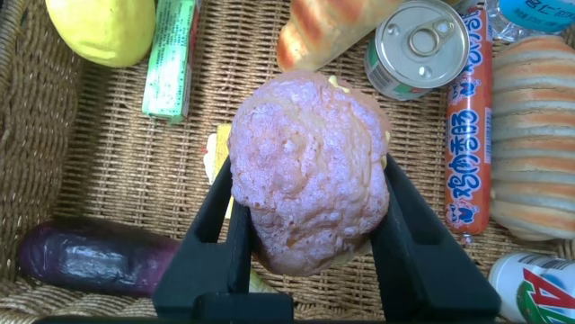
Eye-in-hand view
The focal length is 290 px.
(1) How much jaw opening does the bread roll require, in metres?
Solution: Approx. 0.043 m.
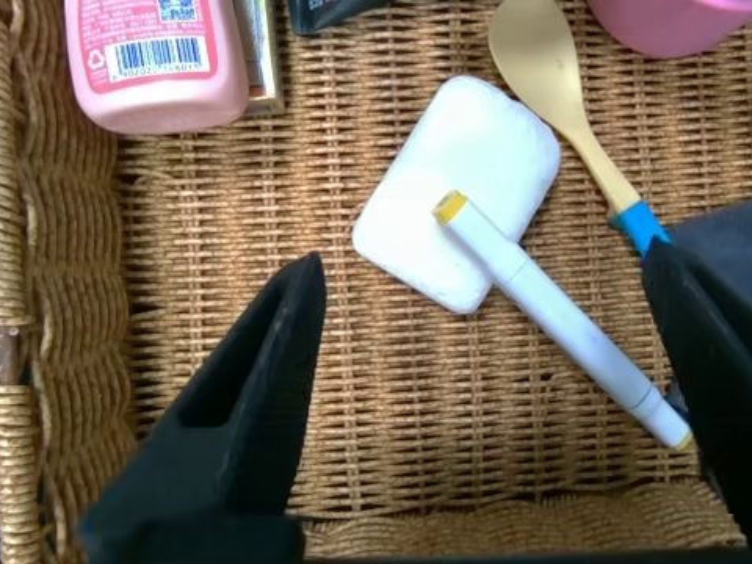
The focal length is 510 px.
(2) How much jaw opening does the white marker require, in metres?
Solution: Approx. 0.016 m.
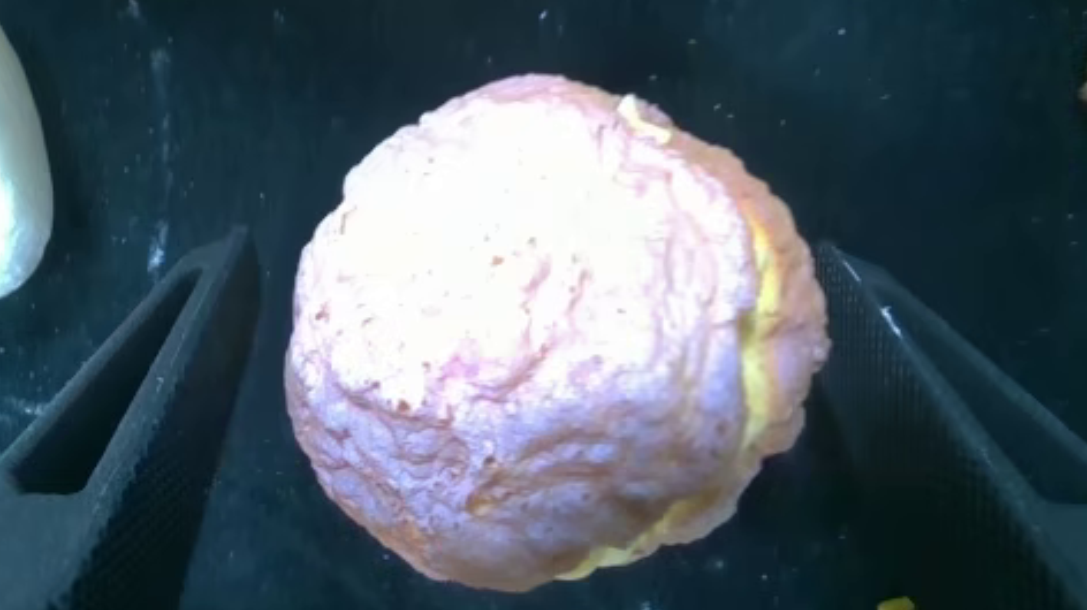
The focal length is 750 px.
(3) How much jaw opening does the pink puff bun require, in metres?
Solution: Approx. 0.065 m.
